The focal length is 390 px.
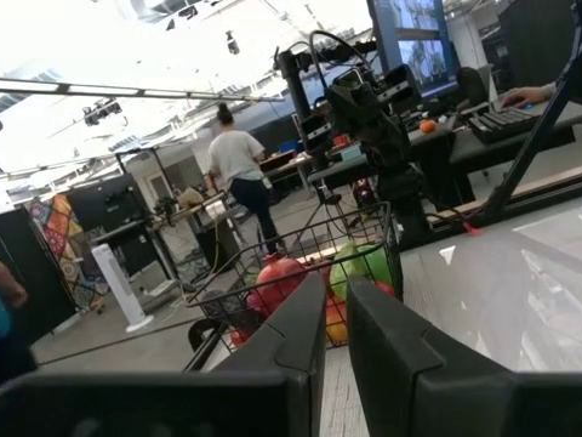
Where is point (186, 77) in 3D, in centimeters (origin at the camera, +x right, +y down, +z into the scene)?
(-119.2, -160.9, 450.2)

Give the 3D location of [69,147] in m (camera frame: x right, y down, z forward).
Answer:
(-2.541, -0.816, 4.553)

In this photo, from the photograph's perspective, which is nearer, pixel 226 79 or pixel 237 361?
pixel 237 361

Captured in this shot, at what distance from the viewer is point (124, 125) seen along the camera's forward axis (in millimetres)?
4622

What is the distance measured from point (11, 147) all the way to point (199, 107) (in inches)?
82.15

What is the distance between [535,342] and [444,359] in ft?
1.05

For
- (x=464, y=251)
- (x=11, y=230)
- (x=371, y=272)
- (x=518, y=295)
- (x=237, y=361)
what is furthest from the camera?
(x=11, y=230)

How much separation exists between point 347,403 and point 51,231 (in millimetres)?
4735

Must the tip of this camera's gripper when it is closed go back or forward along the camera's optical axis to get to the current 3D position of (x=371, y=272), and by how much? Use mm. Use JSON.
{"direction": "forward", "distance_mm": 324}

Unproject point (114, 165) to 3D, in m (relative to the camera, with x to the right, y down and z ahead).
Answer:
(-1.950, -0.584, 4.383)

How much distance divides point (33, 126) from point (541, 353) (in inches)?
207.73

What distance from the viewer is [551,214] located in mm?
475

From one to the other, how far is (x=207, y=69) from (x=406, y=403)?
485.5cm

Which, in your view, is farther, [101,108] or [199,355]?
[101,108]

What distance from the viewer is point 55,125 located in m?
4.49

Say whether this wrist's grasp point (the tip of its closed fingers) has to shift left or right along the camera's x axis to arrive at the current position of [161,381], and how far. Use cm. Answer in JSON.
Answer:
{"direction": "left", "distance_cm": 2.4}

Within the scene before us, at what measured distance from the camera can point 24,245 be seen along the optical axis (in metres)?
4.29

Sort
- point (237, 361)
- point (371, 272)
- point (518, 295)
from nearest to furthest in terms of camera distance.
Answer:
point (237, 361), point (518, 295), point (371, 272)

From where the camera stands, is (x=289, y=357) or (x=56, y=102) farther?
(x=56, y=102)

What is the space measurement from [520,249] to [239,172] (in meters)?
2.86

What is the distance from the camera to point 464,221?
1.796 feet

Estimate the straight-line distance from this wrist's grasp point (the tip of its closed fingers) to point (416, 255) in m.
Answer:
0.47

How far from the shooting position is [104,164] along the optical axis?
14.374ft

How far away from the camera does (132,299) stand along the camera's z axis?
11.677 ft

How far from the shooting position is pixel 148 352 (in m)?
2.83

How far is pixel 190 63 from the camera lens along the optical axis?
4.44 meters

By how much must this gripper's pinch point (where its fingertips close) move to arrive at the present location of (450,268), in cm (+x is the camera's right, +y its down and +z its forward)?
(18.2, 4.1, 36.4)
